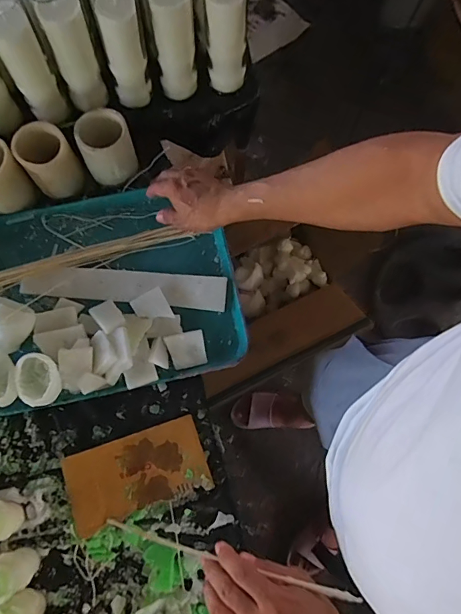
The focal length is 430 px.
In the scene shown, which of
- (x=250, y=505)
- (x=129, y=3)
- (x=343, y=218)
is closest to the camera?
(x=343, y=218)

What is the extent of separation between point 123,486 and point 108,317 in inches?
10.72

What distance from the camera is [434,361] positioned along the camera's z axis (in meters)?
0.371

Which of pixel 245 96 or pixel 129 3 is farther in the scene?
pixel 245 96

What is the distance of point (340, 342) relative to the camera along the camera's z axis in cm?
98.7

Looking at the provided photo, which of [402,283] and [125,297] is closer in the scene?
[125,297]

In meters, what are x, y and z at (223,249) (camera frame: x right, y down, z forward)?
(-0.014, -0.101, 0.762)

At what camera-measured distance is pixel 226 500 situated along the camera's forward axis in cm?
68.0

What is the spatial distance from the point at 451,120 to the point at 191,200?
5.159ft

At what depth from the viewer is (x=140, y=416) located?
70.3cm

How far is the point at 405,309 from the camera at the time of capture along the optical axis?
1.475m

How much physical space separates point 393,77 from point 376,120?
16.6 cm

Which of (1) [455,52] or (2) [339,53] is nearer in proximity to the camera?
(1) [455,52]

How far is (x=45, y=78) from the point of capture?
28.67 inches

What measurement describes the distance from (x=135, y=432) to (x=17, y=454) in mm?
200

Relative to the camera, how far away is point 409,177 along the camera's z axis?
430 mm

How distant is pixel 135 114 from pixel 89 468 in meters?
0.637

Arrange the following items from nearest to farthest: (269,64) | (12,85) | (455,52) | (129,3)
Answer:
(129,3)
(12,85)
(455,52)
(269,64)

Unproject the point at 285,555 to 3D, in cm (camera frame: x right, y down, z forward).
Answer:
(16.4, 75.6, 129.1)

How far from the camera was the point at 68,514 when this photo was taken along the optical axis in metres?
0.663

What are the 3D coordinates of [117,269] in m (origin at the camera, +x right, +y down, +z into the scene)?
(-0.201, -0.065, 0.751)

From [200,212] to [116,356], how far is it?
268 mm

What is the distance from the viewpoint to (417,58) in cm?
177.1
